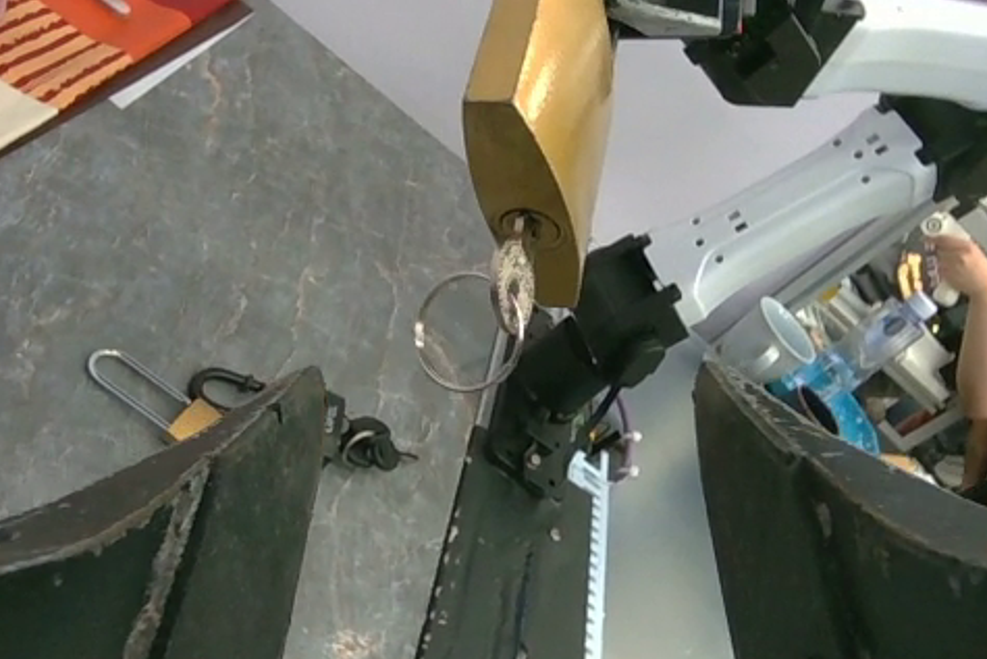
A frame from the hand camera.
What is the projected distance from the fingertips to the padlock @ x=537, y=107 along the approach direction in cm?
Answer: Roughly 2.8 cm.
Need the left-right offset of the padlock @ x=537, y=107 wrt the fingertips. Give it in cm.
Answer: Right: 0.5 cm.
